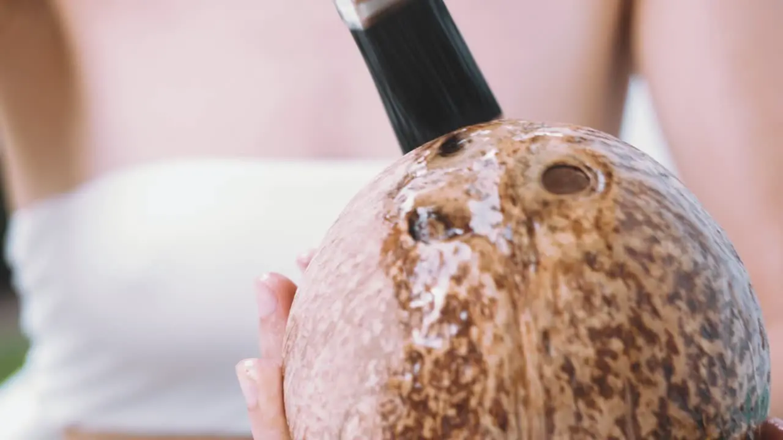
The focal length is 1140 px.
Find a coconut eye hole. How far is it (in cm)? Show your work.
Pixel: (564, 179)
Edge pixels: (541, 178), (590, 180)
Size in the image = sqrt((590 - 541)^2 + (180 - 178)^2) = 49 px
Real size ≈ 1.2 cm
Depth = focal length * real size / size in the image = 1140 * 1.2 / 49 = 27.9 cm
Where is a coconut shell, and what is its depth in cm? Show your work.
Pixel: (526, 300)
Edge pixels: (295, 300), (757, 305)
Size in the image = sqrt((757 - 295)^2 + (305 - 300)^2) = 462 px
Real size ≈ 10.8 cm
Depth = focal length * real size / size in the image = 1140 * 10.8 / 462 = 26.6 cm
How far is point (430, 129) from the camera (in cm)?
32.1
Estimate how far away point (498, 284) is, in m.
0.261
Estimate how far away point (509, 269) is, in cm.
26.2
